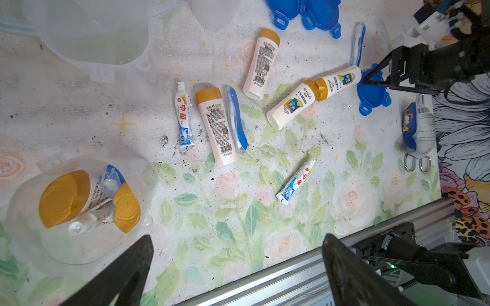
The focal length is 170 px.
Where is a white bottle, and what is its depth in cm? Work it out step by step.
Location: (268, 40)
Edge pixels: (251, 98), (272, 30)
Apparent span = √((272 - 251)² + (98 - 30)²) = 71 px
True span ≈ 12.4 cm
Distance from the camera = focal length · true span / apparent span = 170 · 12.4 / 71 = 29.7 cm
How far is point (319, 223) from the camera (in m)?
0.363
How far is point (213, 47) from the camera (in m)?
0.299
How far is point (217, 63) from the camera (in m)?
0.300
